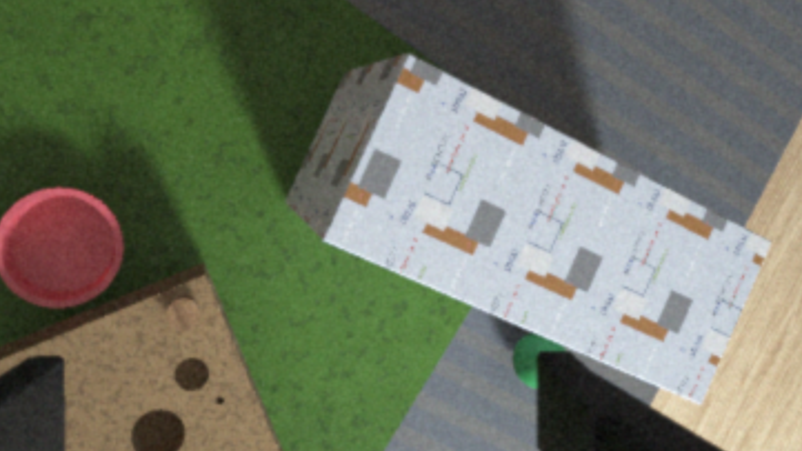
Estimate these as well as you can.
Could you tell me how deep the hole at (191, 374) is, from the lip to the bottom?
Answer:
1 centimetre
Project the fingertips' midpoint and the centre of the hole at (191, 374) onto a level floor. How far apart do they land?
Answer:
11 centimetres
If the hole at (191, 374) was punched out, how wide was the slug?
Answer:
2 centimetres
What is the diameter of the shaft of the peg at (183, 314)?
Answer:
2 centimetres
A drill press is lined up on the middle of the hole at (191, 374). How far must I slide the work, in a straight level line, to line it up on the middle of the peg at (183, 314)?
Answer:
4 centimetres
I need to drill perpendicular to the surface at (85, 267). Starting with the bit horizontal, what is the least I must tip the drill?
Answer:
89 degrees
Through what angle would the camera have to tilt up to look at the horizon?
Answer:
73 degrees
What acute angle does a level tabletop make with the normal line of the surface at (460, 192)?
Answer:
90 degrees
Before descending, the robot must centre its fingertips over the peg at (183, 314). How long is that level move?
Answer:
7 centimetres
